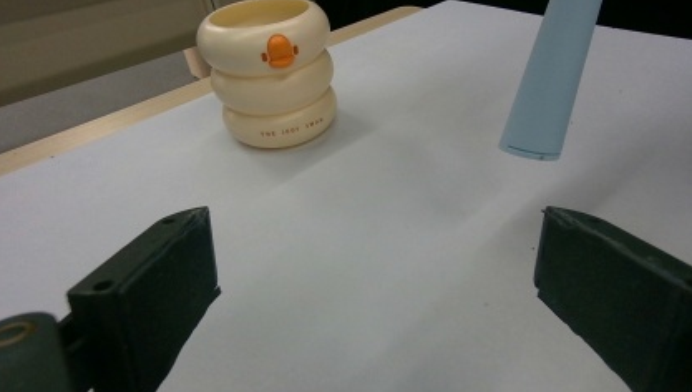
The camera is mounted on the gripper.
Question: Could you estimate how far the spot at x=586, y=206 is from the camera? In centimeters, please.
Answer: 24.0

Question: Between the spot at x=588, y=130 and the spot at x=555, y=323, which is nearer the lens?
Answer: spot at x=555, y=323

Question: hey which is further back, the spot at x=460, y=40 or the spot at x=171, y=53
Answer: spot at x=171, y=53

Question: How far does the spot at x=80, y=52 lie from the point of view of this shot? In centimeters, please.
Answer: 135.3

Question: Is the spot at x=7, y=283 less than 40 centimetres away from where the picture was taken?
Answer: yes

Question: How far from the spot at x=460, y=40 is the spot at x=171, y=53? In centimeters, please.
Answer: 149.2

